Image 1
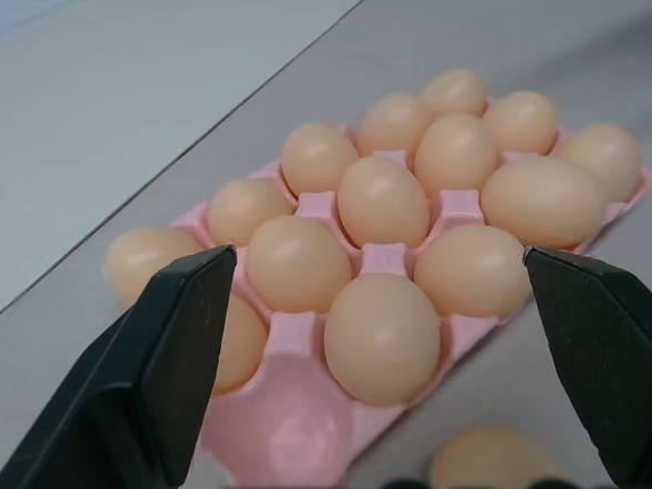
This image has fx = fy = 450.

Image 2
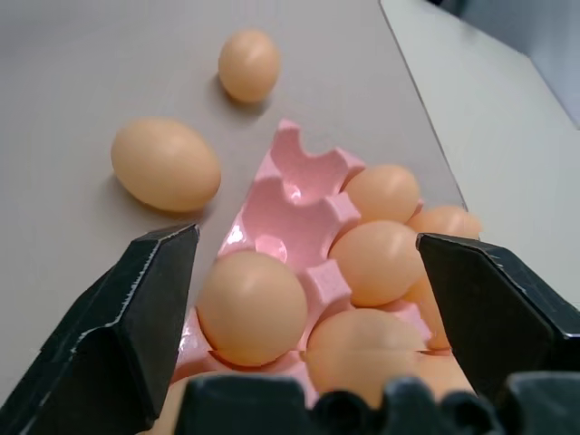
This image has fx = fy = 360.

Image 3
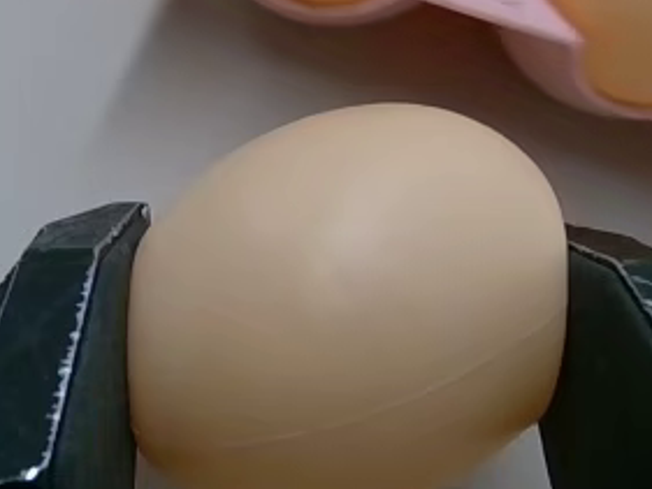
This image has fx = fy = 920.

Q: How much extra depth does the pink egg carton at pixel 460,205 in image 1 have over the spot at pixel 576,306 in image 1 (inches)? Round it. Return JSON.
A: {"result_in": 4}
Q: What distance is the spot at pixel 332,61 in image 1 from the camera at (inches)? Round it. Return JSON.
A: {"result_in": 15}
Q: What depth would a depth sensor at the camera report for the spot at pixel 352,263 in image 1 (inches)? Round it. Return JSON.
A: {"result_in": 7}
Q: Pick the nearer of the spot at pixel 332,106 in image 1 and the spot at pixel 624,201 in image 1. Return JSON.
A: {"result": "spot at pixel 624,201 in image 1"}
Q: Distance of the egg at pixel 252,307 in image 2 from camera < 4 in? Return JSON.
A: {"result": false}
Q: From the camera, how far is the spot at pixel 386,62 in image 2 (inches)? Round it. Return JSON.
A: {"result_in": 16}
